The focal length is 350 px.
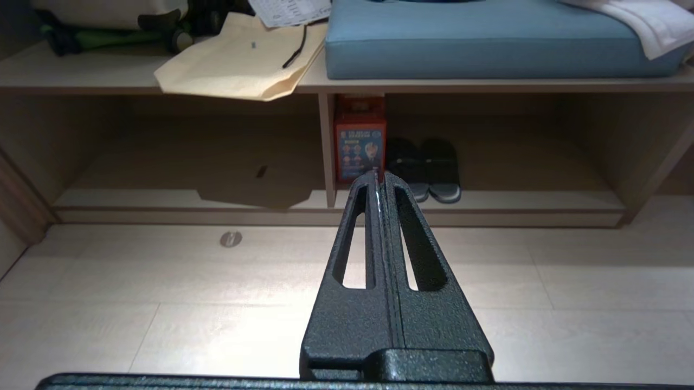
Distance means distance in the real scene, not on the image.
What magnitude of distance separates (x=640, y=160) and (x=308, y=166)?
0.879 metres

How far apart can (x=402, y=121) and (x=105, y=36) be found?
0.883 metres

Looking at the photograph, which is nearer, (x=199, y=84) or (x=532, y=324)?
(x=199, y=84)

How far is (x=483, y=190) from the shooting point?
996 millimetres

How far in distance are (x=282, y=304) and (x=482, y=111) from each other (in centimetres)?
95.8

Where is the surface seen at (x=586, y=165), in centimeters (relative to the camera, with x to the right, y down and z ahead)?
(71.5, -9.5, 105.8)

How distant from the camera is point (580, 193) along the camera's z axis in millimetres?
976

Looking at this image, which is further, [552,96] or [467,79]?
[552,96]

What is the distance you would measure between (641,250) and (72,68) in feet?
4.839

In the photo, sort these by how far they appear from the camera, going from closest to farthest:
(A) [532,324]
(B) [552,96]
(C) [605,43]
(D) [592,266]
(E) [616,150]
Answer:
(C) [605,43] < (A) [532,324] < (D) [592,266] < (E) [616,150] < (B) [552,96]

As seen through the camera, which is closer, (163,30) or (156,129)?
(163,30)

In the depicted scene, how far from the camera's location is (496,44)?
683 millimetres

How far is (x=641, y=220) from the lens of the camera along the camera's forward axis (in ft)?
3.250

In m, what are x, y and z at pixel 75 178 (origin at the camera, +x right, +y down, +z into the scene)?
(-0.829, -0.056, 1.058)

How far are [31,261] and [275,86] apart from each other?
837 millimetres

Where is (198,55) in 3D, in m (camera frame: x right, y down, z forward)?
(-0.345, -0.325, 0.807)

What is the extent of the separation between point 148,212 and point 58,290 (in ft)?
0.898

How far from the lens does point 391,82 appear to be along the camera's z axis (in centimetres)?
72.3

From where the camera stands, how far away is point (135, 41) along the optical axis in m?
0.895

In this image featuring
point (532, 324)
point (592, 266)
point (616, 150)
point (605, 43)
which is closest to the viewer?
point (605, 43)

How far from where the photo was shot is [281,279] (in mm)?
879

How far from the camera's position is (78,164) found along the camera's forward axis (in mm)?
1068

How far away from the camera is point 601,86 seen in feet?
2.304
